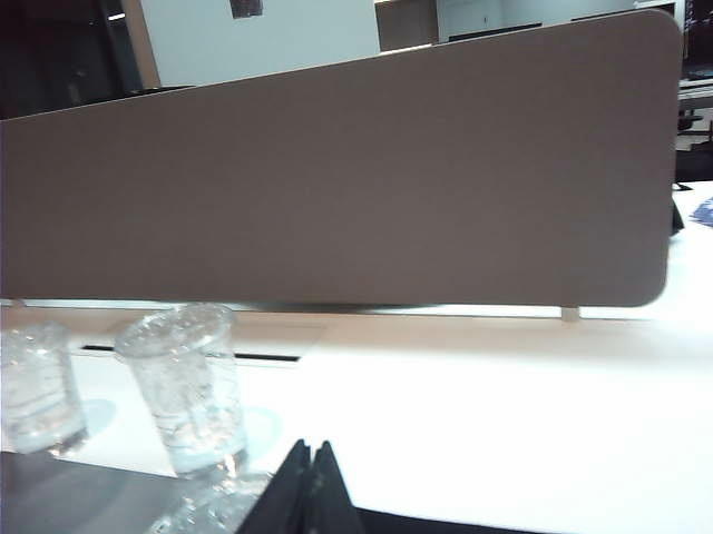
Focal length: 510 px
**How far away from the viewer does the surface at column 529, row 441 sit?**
about 0.455 m

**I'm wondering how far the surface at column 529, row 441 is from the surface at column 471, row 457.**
about 0.056 m

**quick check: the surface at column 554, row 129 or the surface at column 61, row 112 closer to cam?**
the surface at column 554, row 129

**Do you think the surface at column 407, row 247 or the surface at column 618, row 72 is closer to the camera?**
the surface at column 618, row 72

